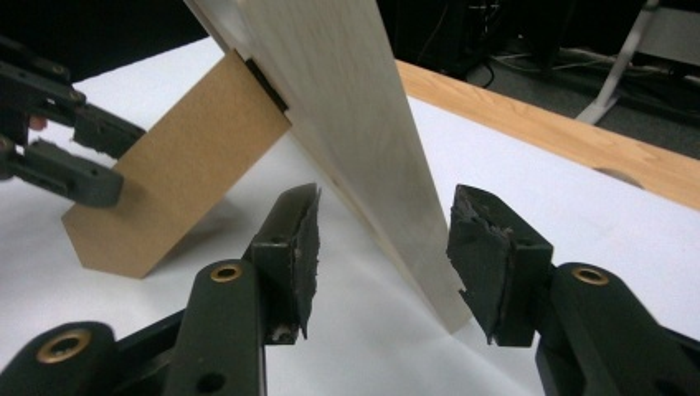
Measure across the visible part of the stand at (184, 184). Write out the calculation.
True size ≈ 4.9 cm
Edge pixels: (139, 139), (209, 209)
Apparent size = sqrt((209 - 139)^2 + (209 - 139)^2) = 99 px
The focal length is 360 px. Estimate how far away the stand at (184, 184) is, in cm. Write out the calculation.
Distance = focal length * true size / apparent size = 360 * 4.9 / 99 = 17.8 cm
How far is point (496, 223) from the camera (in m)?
0.079
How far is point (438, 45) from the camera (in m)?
1.435
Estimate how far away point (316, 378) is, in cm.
18.7
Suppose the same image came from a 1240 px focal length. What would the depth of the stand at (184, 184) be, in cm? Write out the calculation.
Distance = focal length * true size / apparent size = 1240 * 4.9 / 99 = 61.4 cm
